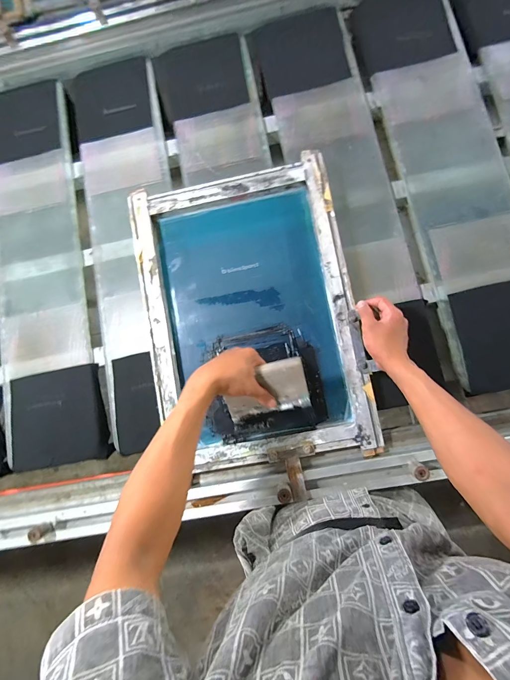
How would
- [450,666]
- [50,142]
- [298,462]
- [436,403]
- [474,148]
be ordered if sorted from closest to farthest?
1. [450,666]
2. [436,403]
3. [298,462]
4. [474,148]
5. [50,142]

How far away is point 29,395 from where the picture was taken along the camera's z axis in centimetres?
62.4

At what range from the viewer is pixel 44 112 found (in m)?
0.680

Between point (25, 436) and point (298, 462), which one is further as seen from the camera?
point (25, 436)

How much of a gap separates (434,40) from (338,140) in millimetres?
288

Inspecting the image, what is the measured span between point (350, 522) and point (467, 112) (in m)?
0.780

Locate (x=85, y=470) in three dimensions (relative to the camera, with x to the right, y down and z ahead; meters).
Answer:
(-0.713, 0.550, 1.274)

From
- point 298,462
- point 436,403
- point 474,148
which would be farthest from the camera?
point 474,148

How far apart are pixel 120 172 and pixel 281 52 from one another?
46.4 centimetres

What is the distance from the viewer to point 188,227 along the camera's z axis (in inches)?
23.59

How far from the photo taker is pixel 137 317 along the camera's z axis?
62.9cm

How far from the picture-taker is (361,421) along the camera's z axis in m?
0.533

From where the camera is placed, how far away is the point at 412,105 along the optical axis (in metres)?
0.615

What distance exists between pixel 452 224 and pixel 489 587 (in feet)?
1.893

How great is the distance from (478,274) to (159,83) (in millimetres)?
792

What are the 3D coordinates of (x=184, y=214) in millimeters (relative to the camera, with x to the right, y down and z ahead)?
(-140, -248, 599)

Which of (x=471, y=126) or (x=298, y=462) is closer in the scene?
(x=298, y=462)

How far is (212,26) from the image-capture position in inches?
27.18

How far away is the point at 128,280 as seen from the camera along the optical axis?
640mm

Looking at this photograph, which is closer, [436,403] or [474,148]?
[436,403]

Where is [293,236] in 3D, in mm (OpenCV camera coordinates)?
(75, -201, 592)

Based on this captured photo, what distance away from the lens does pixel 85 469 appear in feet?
4.178

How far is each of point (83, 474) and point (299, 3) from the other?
1648mm
